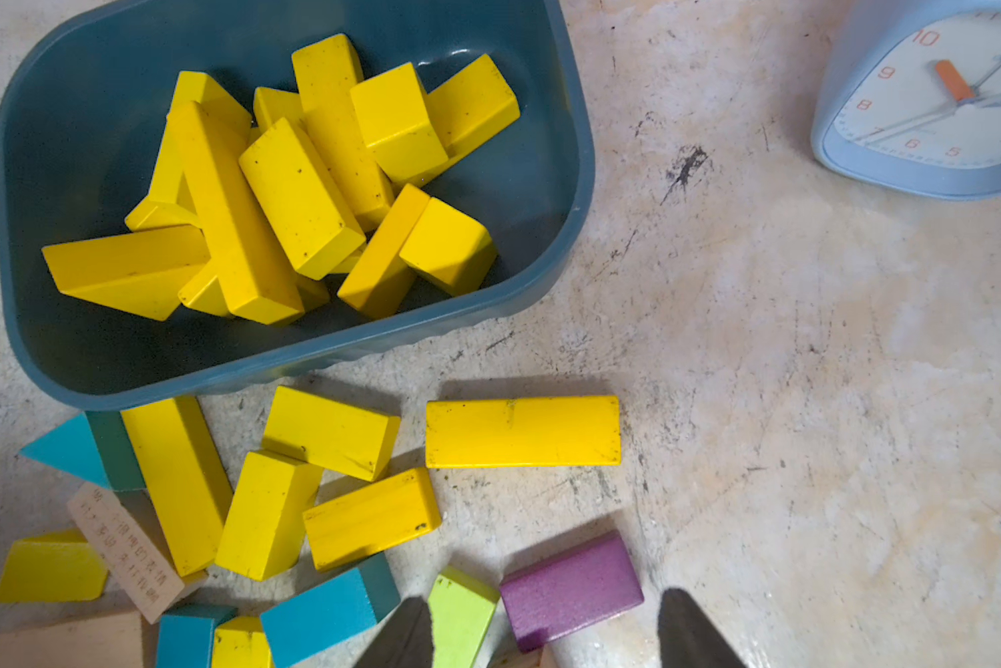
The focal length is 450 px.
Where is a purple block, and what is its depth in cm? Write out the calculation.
Pixel: (573, 590)
Endpoints: (508, 617), (632, 565)
Span in pixels = √((632 - 508)² + (617 - 565)²) = 134 px
True span ≈ 5.9 cm
Distance from the camera = focal length · true span / span in pixels = 450 · 5.9 / 134 = 19.8 cm
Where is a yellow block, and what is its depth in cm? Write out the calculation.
Pixel: (551, 431)
Endpoints: (426, 434), (619, 430)
Span in pixels = √((619 - 426)² + (434 - 430)²) = 193 px
True span ≈ 9.0 cm
Distance from the camera = focal length · true span / span in pixels = 450 · 9.0 / 193 = 21.0 cm
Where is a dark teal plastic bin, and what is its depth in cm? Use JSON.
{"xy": [89, 94], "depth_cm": 21.0}
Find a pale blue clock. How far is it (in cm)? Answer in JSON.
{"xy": [983, 80], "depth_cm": 16.2}
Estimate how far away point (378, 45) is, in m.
0.230
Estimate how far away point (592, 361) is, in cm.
22.2
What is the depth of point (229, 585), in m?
0.228
